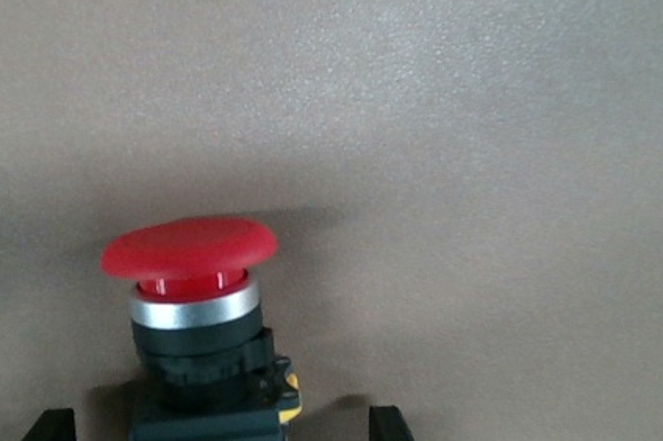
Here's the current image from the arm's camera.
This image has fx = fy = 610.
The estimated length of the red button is 4 centimeters.
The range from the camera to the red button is 13 centimeters.
